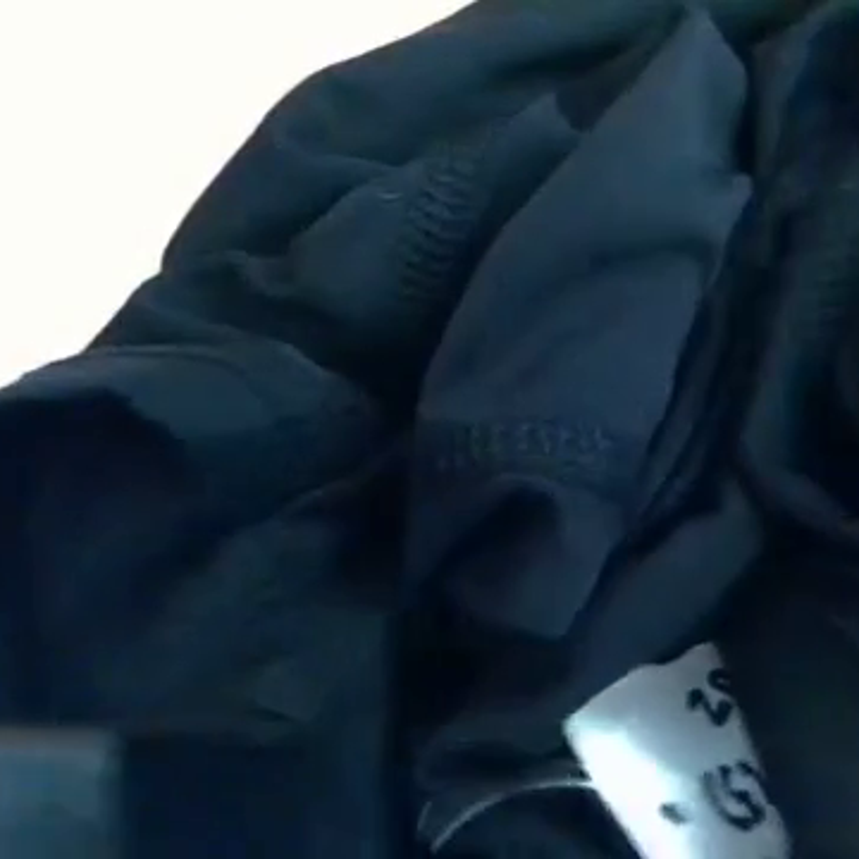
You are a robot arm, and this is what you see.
Prompt: On which side should I place a label so it stays clear of the white tag at (659,740), left or right?
Response: Left

Prompt: To slide the white tag at (659,740) toward the centre of the photo, which side of it should you push on, right or left?
Response: Right

